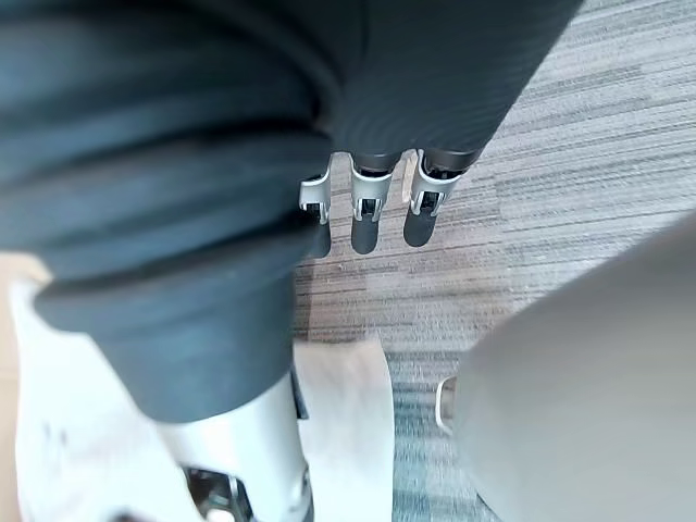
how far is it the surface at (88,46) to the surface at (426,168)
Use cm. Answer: They're about 11.3 cm apart.
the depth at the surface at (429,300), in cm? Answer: The camera is 51.4 cm from the surface at (429,300).
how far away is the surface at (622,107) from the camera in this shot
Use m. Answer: That's 0.498 m.
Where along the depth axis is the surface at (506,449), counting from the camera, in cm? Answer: Roughly 11.7 cm.
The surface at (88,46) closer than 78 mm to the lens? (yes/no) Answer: Yes
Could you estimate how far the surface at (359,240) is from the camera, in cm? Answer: The depth is 19.2 cm.
